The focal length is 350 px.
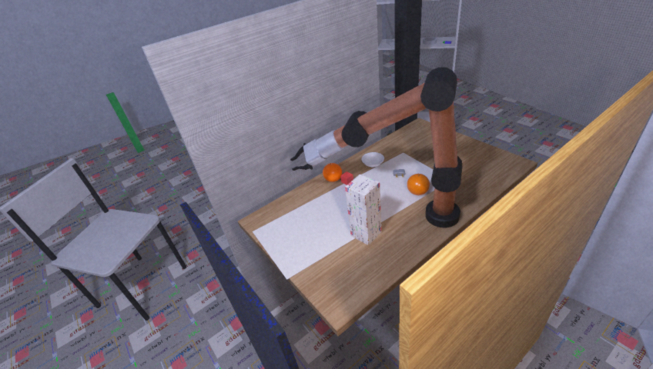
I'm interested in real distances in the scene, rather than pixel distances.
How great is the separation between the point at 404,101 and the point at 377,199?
0.917 feet

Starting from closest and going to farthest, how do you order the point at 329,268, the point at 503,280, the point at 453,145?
the point at 503,280 < the point at 453,145 < the point at 329,268

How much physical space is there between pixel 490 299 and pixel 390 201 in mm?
520

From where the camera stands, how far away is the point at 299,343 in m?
1.831

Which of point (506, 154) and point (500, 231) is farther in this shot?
point (506, 154)

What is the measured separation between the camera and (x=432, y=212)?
1.085 meters

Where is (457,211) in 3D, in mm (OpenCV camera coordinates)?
(402, 84, 1075)

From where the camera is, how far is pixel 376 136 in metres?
1.908

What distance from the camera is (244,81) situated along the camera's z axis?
129.5 cm

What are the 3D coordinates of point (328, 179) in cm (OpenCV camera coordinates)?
(0.7, -1.9, 129.8)

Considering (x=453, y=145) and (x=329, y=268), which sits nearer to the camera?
(x=453, y=145)

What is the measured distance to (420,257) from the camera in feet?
3.284

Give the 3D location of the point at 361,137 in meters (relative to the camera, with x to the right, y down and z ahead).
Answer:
(0.103, -0.137, 1.029)

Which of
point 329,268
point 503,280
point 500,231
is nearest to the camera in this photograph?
point 500,231

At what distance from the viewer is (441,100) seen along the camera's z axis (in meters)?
0.833

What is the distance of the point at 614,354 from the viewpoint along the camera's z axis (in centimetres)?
160.5

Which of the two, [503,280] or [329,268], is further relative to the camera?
[329,268]

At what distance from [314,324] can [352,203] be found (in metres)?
1.163

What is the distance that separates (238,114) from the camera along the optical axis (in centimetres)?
133.7

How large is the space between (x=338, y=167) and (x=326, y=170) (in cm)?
4.6

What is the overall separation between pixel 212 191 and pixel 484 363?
112.1cm

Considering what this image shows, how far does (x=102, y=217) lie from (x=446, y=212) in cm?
203.6

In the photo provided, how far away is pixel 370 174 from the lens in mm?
1330
